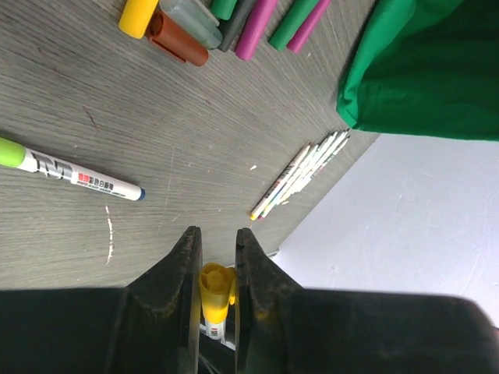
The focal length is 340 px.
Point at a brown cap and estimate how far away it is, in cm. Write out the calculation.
Position in the image: (166, 34)
Edge pixels: (167, 52), (185, 31)
Span in pixels = sqrt((185 - 167)**2 + (52 - 31)**2) = 28 px
True span ~ 1.3 cm
Depth = focal length * true span / span in pixels = 340 * 1.3 / 28 = 15.8 cm
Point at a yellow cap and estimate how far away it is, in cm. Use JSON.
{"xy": [217, 280], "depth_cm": 12.9}
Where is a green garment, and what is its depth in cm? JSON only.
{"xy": [447, 78], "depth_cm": 33.9}
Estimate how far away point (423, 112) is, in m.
0.344
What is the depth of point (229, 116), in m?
0.261
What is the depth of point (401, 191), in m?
0.772
